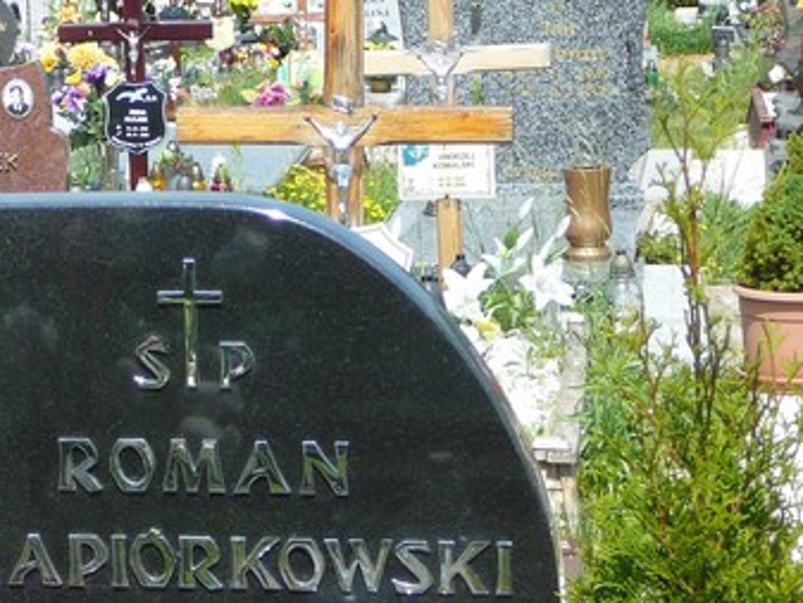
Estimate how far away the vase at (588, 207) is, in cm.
800.0
